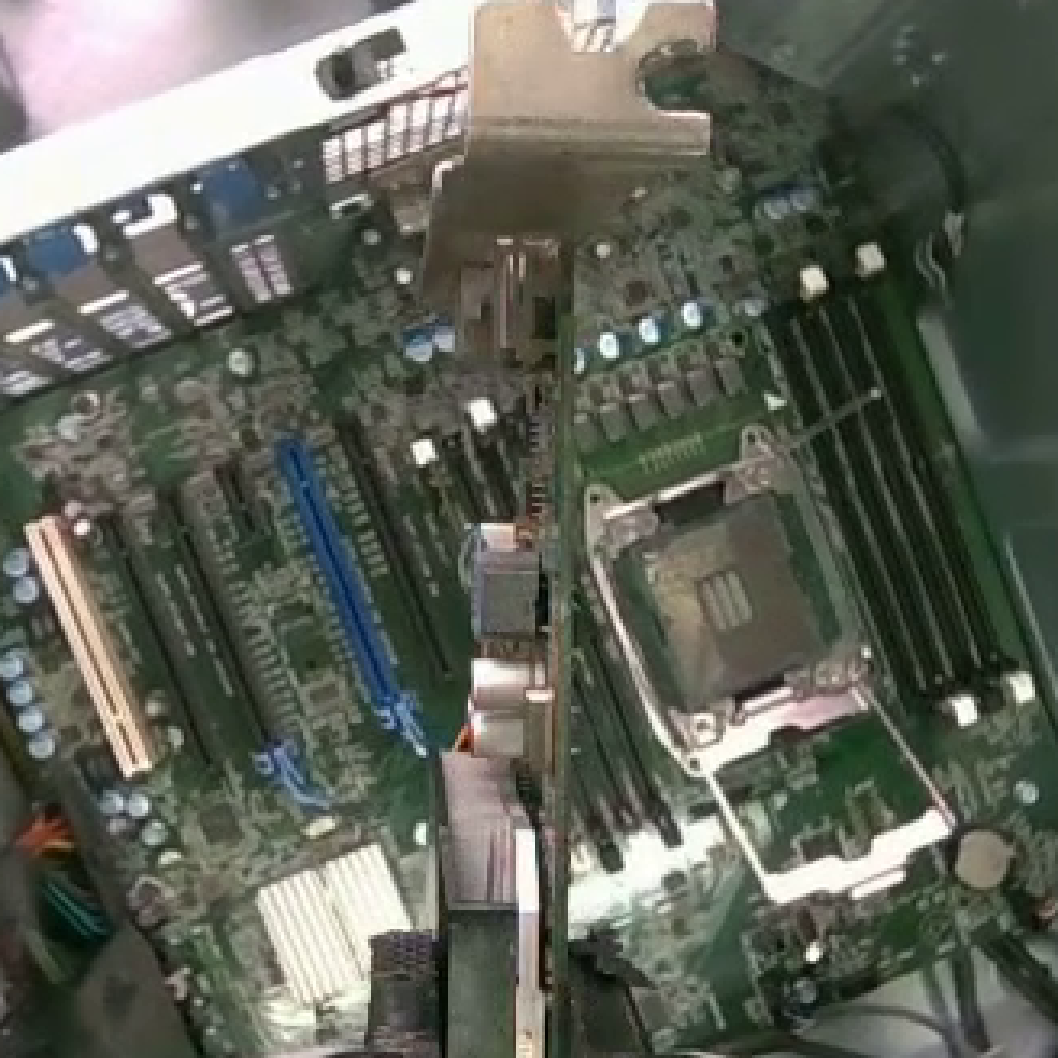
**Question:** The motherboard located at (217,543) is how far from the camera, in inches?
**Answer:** 16.2 in

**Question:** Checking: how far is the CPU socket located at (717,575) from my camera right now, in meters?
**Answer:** 0.418 m

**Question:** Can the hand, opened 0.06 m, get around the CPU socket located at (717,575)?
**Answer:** no

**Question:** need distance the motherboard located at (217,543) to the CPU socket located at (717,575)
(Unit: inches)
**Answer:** 6.4 in

